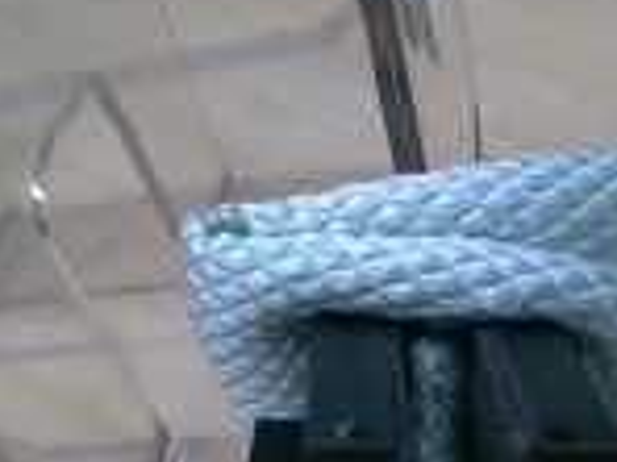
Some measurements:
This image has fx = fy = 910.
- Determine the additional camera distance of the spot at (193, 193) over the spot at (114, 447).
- 7.6 centimeters.
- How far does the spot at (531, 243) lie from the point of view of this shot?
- 9.3 centimeters.
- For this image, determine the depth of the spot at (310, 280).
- 9.1 centimeters.
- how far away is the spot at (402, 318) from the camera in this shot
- 9.2 centimeters.
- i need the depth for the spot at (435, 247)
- 9.0 centimeters.
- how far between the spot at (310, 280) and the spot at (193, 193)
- 21.5 centimeters.
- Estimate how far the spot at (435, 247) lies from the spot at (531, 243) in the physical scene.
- 1.1 centimeters.
